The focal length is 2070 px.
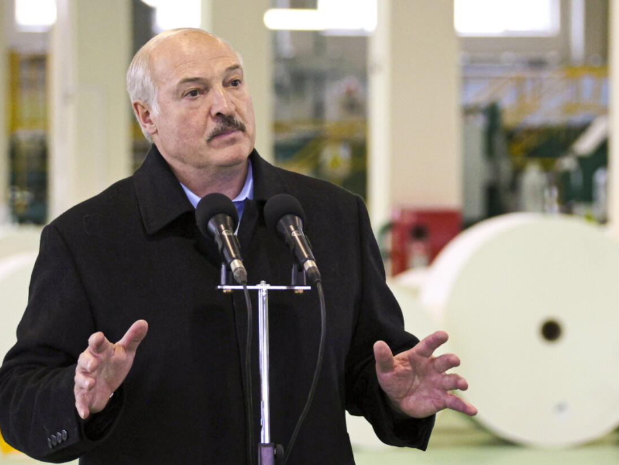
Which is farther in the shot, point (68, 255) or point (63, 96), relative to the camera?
point (63, 96)

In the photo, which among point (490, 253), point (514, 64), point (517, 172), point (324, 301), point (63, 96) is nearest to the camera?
point (324, 301)

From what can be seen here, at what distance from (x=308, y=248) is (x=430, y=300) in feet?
26.7

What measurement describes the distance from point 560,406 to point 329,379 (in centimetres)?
734

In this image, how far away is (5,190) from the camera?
29951mm

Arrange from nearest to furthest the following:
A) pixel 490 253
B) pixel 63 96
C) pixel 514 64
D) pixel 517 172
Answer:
pixel 490 253
pixel 63 96
pixel 517 172
pixel 514 64

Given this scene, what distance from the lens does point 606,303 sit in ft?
38.6

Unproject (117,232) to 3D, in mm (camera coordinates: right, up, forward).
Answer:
(-420, 0, 4526)

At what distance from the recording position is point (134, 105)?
4957 millimetres

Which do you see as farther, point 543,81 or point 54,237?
point 543,81

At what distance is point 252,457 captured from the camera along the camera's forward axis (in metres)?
4.35

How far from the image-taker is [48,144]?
46.5 meters

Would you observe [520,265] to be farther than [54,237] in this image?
Yes

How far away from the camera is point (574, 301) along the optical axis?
1172cm

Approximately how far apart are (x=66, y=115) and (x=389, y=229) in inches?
294

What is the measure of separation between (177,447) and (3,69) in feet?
83.8

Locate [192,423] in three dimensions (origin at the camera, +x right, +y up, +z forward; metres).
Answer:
(-0.25, -0.40, 4.37)

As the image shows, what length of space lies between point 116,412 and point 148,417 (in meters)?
0.23

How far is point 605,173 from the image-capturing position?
97.9ft

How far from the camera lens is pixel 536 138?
1706 inches

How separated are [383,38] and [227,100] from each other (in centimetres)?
1249

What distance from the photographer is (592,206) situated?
96.4 ft

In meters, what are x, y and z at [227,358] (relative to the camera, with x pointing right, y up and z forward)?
(-0.17, -0.27, 4.43)
